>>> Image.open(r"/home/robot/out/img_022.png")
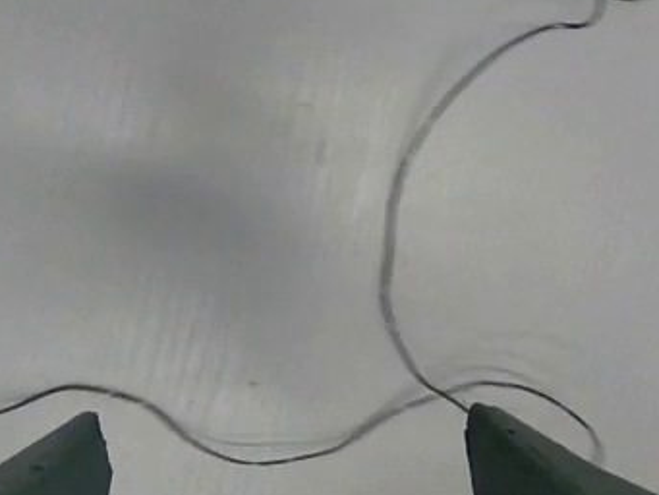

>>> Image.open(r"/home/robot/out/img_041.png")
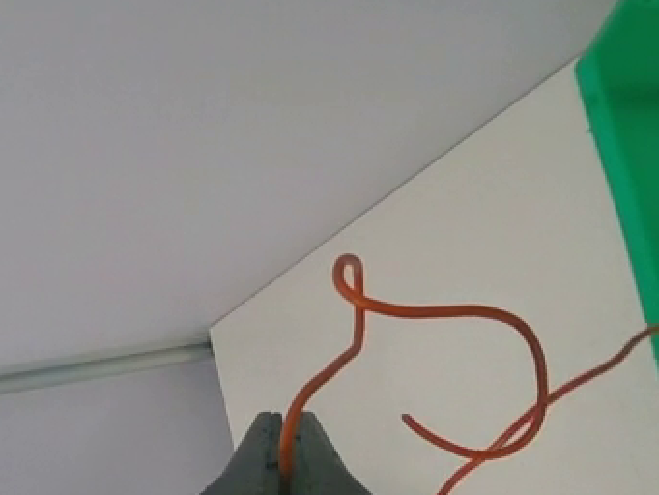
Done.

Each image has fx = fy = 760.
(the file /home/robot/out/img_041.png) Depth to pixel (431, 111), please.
405 millimeters
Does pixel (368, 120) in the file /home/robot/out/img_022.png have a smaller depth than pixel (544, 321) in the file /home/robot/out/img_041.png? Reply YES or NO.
YES
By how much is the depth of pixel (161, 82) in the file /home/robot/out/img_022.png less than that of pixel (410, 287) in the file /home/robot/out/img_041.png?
279 millimeters
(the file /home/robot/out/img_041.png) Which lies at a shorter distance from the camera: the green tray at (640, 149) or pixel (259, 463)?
pixel (259, 463)
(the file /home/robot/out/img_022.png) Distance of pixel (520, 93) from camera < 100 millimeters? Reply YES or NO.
NO
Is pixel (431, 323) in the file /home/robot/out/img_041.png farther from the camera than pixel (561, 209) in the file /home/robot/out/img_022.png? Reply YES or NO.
YES
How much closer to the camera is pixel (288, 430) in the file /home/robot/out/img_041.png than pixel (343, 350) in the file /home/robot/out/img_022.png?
143 millimeters
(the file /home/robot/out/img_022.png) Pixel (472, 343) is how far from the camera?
276 millimeters
